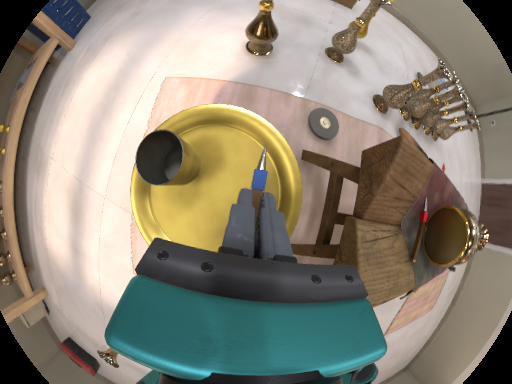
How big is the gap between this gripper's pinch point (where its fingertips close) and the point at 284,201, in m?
0.07

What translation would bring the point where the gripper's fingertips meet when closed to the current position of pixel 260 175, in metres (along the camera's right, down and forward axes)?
(0.005, -0.025, -0.005)

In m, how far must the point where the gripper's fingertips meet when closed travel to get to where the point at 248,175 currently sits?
0.06

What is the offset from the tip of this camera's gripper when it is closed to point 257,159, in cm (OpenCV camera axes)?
(0.3, -5.1, 5.4)

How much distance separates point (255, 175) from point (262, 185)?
0.035 feet

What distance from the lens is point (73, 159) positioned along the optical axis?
0.44m

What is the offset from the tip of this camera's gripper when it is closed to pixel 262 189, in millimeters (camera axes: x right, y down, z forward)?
(7, -13, -4)

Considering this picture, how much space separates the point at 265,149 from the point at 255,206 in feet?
0.17

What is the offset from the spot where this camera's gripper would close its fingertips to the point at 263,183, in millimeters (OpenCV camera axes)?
(8, -18, -4)

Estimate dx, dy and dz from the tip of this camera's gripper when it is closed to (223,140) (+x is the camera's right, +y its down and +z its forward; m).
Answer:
(-0.039, -0.075, 0.050)

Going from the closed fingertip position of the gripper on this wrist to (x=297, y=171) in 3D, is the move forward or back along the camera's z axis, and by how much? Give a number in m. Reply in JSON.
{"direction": "forward", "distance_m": 0.047}

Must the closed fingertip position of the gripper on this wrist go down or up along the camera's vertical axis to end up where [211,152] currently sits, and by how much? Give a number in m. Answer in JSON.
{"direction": "up", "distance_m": 0.060}

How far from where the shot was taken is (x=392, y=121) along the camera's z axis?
0.56m

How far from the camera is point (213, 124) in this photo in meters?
0.20

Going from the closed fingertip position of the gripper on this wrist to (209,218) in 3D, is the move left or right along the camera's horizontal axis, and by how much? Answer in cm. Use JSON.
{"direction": "left", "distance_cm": 5.7}

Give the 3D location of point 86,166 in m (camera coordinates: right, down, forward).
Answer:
(-0.711, -0.107, 0.452)

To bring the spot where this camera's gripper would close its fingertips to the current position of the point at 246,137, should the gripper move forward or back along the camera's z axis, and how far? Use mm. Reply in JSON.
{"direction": "forward", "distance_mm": 52}

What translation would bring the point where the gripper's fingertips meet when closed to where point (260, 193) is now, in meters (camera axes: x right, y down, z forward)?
(0.005, -0.009, -0.003)

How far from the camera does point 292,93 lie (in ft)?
1.68
